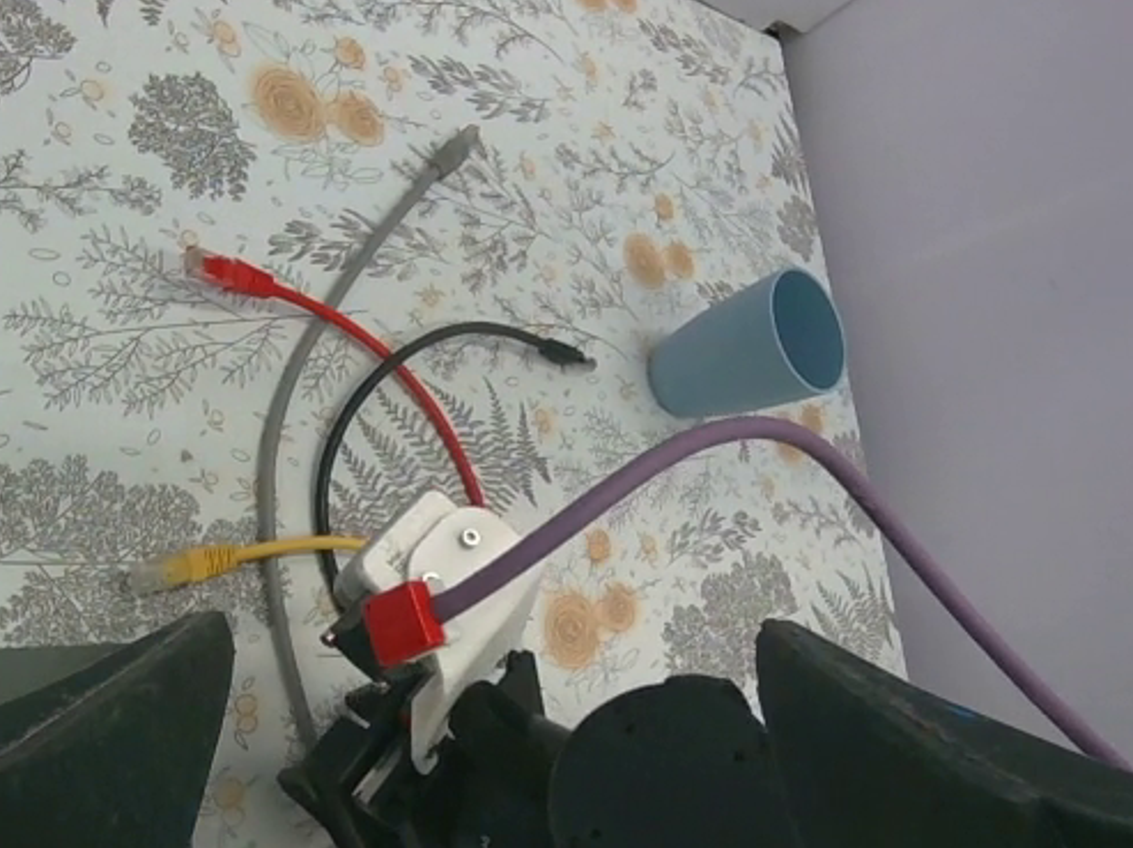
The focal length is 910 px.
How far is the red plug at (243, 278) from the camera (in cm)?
39.6
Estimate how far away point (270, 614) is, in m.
0.40
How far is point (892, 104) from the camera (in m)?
0.77
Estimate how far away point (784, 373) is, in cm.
52.1
